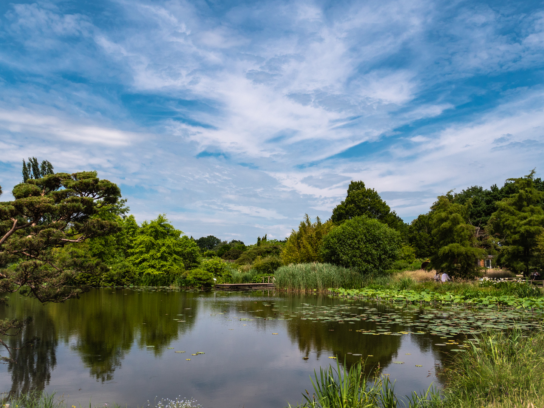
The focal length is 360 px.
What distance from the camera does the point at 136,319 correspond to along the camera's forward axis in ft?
40.1

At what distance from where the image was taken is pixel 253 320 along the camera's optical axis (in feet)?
39.7

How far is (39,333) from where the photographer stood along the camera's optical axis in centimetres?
984

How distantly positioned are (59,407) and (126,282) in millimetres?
25760

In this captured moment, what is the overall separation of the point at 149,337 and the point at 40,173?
1386 inches

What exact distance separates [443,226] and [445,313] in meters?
13.4

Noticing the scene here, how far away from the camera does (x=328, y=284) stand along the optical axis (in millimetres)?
22526

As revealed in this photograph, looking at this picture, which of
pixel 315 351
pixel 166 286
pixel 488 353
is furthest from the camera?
pixel 166 286

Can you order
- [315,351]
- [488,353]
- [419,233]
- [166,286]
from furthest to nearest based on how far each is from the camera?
[419,233], [166,286], [315,351], [488,353]

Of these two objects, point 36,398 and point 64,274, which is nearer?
point 36,398

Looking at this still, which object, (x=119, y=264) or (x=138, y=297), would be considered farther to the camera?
(x=119, y=264)

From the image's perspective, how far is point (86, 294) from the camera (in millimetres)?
21079

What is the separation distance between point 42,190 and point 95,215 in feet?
80.4

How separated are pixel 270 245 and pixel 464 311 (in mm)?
35182

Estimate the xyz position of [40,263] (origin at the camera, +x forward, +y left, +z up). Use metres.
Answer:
(7.82, 4.97, -1.29)

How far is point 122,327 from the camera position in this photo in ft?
35.1

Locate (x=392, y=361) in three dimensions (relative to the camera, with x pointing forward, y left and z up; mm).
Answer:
(7049, -2362, -3078)

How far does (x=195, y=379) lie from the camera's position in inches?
242

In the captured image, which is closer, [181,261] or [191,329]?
[191,329]

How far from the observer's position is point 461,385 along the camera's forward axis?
484 centimetres

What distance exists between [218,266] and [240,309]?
13.8m

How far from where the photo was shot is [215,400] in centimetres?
523

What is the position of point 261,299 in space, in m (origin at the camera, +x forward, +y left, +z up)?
(19.77, 0.56, -5.22)
